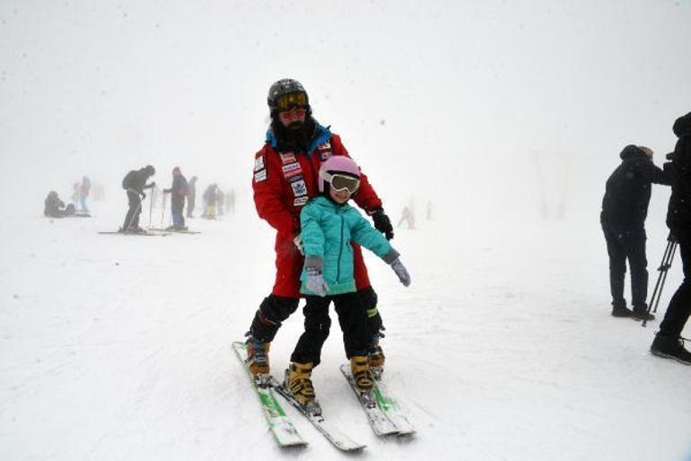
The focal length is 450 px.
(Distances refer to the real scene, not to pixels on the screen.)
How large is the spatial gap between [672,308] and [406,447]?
278 cm

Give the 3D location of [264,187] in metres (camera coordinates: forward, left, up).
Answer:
(3.03, 0.55, 0.29)

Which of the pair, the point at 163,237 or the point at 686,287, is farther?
the point at 163,237

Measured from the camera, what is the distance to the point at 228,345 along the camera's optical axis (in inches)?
167

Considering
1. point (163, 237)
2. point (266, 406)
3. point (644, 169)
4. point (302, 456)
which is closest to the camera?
point (302, 456)

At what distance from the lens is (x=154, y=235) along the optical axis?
12672mm

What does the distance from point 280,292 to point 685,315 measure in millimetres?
3319

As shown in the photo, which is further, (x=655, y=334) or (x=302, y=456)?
(x=655, y=334)

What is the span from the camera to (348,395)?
3.18 metres

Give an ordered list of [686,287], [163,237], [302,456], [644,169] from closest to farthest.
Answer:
[302,456] < [686,287] < [644,169] < [163,237]

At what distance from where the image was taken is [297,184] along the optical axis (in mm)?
3082

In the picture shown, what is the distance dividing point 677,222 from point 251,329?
141 inches

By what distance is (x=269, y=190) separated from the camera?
302 cm

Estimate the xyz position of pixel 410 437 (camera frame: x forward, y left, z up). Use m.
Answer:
(2.59, -0.38, -1.19)

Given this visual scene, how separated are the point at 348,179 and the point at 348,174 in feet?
0.12

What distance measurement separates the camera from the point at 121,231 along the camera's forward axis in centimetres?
1278

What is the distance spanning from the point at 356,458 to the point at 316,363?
80 cm

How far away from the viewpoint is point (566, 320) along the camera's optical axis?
5.35 meters

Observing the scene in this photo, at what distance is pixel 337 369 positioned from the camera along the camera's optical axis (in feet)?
11.9

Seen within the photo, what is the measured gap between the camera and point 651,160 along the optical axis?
5117mm

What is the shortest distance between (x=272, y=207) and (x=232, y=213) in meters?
29.1

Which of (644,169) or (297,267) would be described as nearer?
(297,267)

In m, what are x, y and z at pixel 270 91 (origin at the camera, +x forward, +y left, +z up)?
(3.07, 0.51, 0.95)
